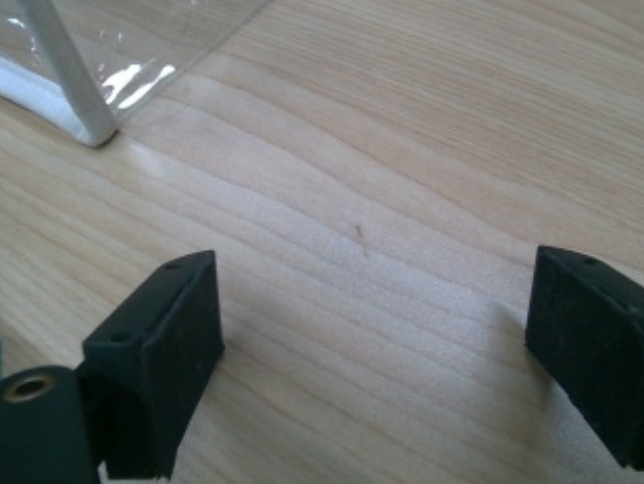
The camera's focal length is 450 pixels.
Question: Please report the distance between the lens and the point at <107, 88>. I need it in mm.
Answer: 147

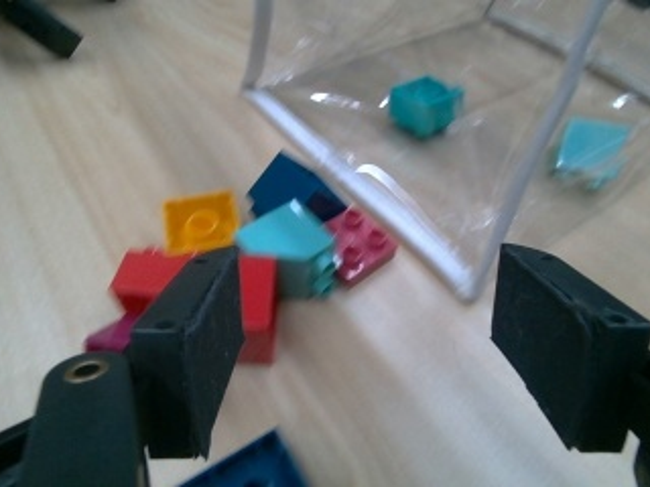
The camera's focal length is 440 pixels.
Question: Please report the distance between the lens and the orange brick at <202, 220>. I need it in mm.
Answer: 195

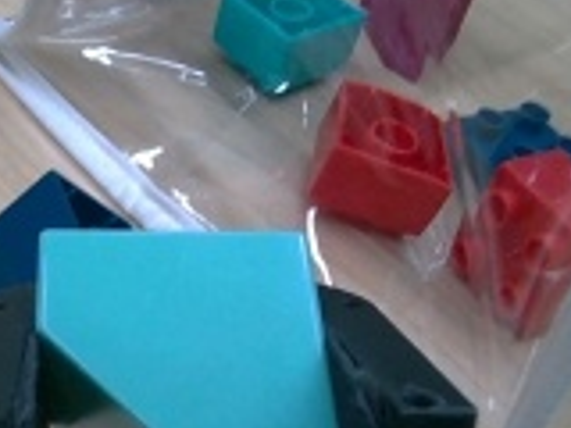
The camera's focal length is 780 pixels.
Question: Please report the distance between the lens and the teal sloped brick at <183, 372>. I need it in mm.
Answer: 86

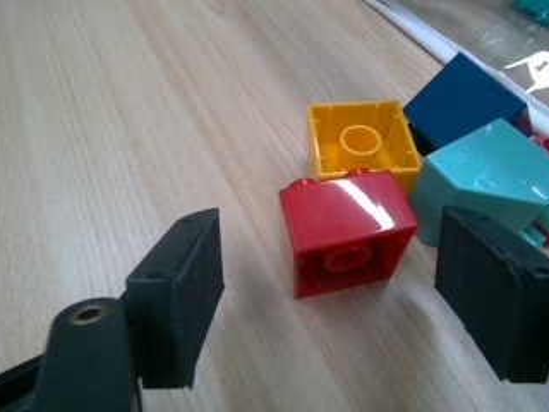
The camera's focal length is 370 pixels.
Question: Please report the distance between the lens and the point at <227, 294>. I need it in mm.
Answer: 115

